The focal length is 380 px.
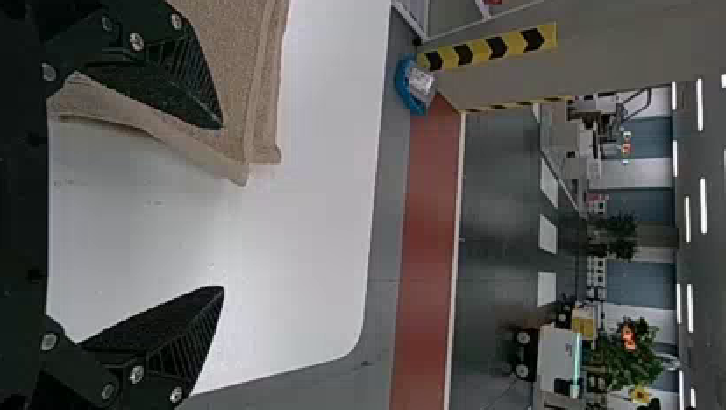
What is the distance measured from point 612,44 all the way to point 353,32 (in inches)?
81.52

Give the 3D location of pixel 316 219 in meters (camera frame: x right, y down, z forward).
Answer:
(-0.049, 0.016, 0.402)

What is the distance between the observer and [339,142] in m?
0.437

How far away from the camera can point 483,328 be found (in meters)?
3.642

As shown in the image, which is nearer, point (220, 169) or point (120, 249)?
point (120, 249)

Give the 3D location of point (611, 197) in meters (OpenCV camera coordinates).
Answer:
(8.569, -0.272, 12.969)

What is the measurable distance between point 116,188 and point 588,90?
110.42 inches

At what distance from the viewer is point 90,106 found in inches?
8.72

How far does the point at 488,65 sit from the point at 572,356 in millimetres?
3577

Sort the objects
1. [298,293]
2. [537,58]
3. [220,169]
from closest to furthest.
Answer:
[220,169], [298,293], [537,58]

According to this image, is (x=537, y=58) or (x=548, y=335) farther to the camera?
(x=548, y=335)

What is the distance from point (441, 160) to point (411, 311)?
108.9 cm

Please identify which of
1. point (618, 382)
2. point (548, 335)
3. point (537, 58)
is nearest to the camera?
point (537, 58)

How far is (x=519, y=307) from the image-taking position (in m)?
5.004

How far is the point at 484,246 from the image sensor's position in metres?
3.686

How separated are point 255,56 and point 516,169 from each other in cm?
493.8

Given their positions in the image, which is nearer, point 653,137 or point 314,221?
point 314,221

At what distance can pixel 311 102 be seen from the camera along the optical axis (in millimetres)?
399

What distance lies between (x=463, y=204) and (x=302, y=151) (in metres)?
2.920

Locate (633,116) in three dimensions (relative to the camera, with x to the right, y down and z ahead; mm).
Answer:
(9164, -2998, 12674)

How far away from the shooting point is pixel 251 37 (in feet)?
1.090

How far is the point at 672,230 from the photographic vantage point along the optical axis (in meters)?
11.963

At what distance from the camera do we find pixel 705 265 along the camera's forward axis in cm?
820.7
